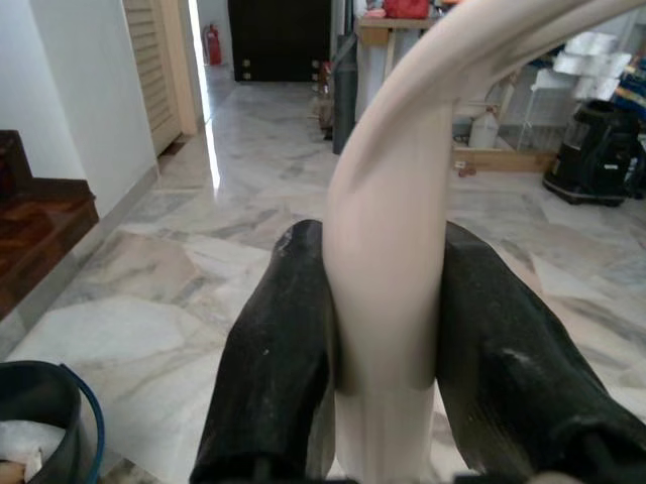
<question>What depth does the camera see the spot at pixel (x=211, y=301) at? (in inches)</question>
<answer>46.2</answer>
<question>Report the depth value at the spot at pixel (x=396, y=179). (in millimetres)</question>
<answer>60</answer>
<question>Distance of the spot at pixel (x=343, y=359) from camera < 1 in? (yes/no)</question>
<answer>no</answer>
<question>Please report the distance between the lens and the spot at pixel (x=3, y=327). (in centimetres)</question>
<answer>97.6</answer>
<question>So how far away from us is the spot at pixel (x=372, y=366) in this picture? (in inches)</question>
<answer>2.8</answer>
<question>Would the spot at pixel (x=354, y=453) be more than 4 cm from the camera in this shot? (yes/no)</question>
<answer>yes</answer>
